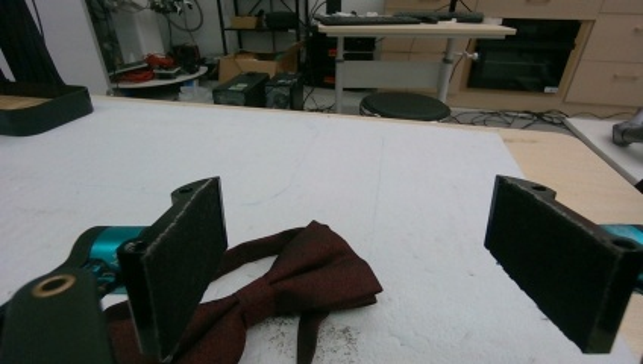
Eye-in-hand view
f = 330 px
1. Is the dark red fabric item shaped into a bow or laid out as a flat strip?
It is shaped into a bow.
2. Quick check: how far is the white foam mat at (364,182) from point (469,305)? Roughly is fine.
Around 129 mm
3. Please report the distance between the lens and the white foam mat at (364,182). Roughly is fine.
Around 274 mm
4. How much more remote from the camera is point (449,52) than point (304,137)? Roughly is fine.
Around 1390 mm
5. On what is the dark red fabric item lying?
On the white table covering.
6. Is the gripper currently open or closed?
The gripper is open.
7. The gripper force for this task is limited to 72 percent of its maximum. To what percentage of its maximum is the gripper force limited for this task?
The gripper force is limited to 72 percent of its maximum.
